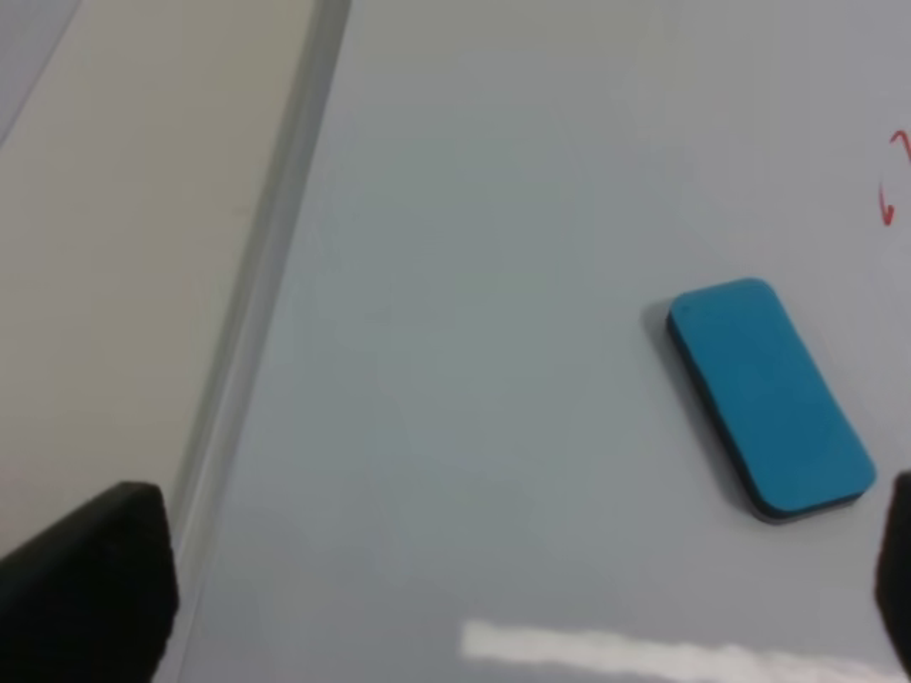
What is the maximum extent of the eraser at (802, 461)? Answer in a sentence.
End to end, the eraser at (802, 461) spans about 0.113 m.

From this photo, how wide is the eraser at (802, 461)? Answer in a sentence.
Edge to edge, the eraser at (802, 461) spans 0.052 m.

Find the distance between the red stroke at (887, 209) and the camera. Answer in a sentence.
Judging by eye, the red stroke at (887, 209) is 0.454 m from the camera.

